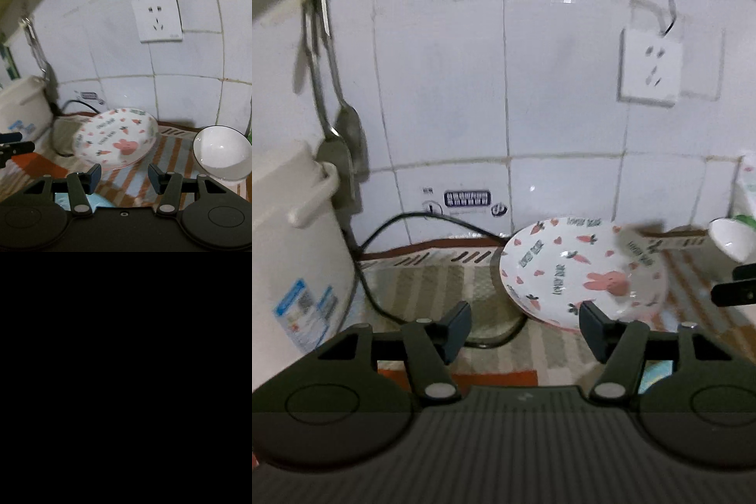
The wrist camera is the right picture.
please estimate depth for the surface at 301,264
221 millimetres
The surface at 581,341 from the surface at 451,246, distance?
221 millimetres
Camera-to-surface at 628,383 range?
62 millimetres
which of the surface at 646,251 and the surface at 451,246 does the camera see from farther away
The surface at 451,246
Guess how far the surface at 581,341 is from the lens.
281 millimetres
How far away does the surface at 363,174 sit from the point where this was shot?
352 millimetres
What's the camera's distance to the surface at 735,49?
230 millimetres
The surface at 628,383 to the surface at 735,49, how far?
468 millimetres
